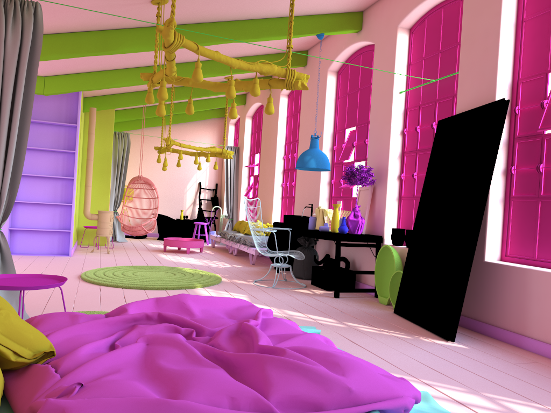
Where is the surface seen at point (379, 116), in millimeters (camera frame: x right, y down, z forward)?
(1429, -1312, 6583)

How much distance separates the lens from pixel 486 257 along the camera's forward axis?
465 centimetres

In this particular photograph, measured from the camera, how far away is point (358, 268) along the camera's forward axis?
687 cm

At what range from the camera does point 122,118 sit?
464 inches

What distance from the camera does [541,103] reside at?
14.3ft

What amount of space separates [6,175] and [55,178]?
4824 mm

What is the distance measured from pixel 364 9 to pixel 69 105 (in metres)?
5.36

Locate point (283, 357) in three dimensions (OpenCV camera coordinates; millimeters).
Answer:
(33, 614, 2015)

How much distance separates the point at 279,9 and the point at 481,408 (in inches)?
213

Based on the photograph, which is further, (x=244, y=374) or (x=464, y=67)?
(x=464, y=67)

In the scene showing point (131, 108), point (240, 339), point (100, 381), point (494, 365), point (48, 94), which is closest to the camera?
point (100, 381)

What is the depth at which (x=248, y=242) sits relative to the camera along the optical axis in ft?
30.4

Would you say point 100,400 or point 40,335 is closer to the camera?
point 100,400

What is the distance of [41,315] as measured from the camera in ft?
8.92

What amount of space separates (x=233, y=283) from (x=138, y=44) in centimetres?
340

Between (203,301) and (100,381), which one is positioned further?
(203,301)

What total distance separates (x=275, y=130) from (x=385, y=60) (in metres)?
4.31

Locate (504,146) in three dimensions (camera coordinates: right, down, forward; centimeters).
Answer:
(225, -64, 469)

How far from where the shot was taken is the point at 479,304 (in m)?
4.68

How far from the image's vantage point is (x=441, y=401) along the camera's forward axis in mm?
2833

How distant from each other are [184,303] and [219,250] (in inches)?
330

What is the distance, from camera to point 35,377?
1.93m

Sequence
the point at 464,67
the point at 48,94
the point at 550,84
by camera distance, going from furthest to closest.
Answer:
1. the point at 550,84
2. the point at 48,94
3. the point at 464,67
